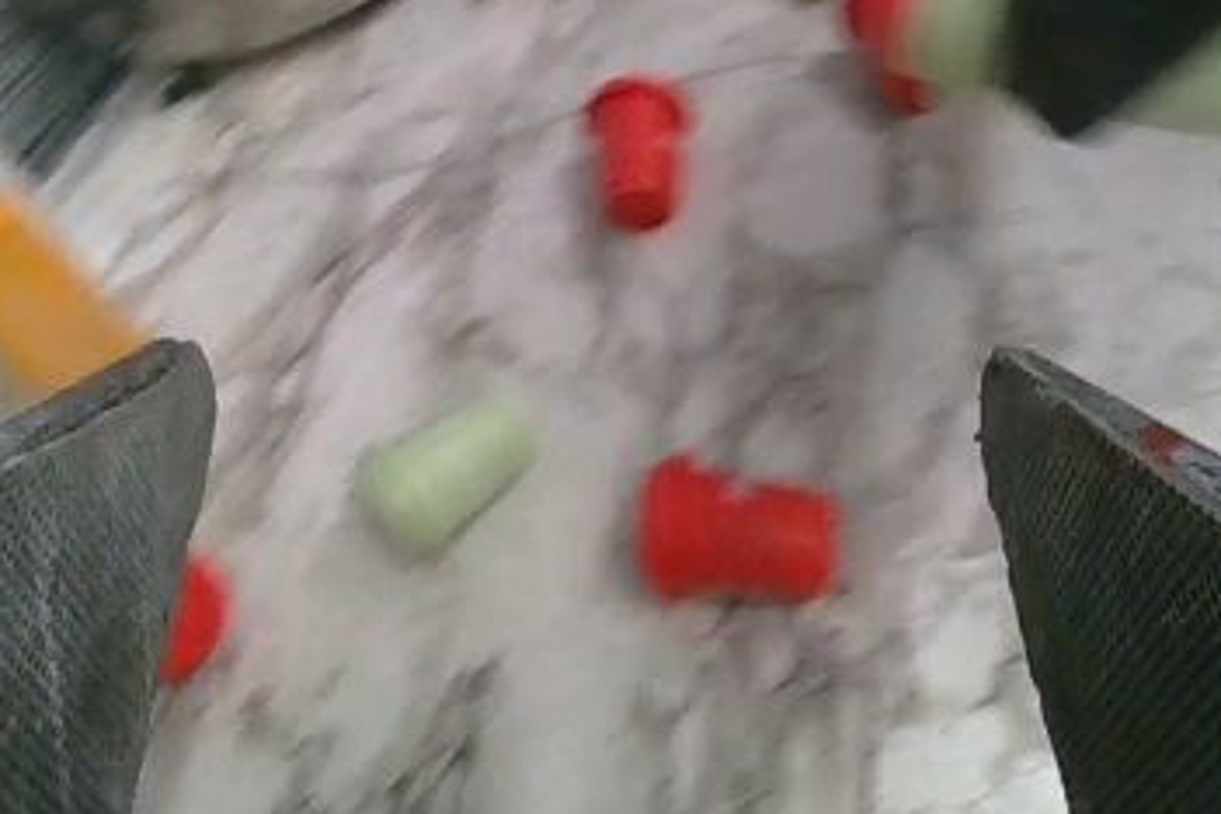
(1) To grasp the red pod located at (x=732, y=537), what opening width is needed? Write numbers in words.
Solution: Three centimetres.
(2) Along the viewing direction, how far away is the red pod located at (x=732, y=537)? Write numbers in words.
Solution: Thirty-one centimetres.
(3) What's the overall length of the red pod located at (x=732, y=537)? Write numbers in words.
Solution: Five centimetres.
